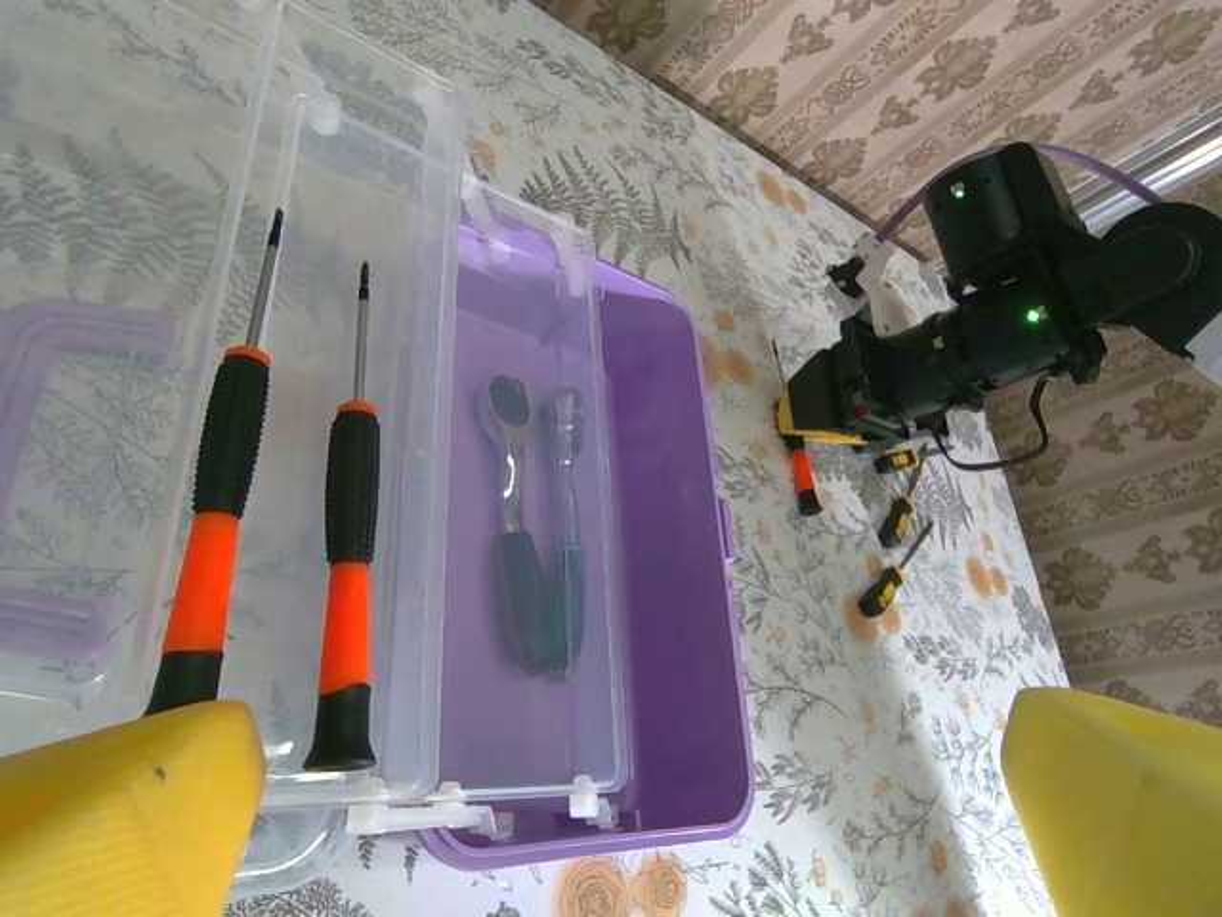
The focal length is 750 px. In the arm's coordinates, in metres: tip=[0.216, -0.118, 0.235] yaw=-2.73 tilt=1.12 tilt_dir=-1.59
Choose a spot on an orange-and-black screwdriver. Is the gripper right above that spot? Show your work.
Orange-and-black screwdriver: pixel (193, 650)
Where the gripper would land: (335, 792)
Error right in the image ≈ -0.037 m
Error up in the image ≈ 0.023 m
Image right, in the arm's axes = (cos(yaw), sin(yaw)) = (cos(-2.73), sin(-2.73)) = (-0.916, -0.400)
Image up, in the arm's axes = (-sin(yaw), cos(yaw)) = (0.400, -0.916)
Move = error right × image right + error up × image up = -0.037 × (-0.916, -0.400) + 0.023 × (0.400, -0.916) = (0.043, -0.006) m
New position = tip + move = (0.216, -0.118) + (0.043, -0.006) = (0.259, -0.124) m
Distance to move = √(0.043² + (-0.006)²) = 0.043 m
Lined up (within 0.02 m)? 0.043 ≥ 0.02, so no
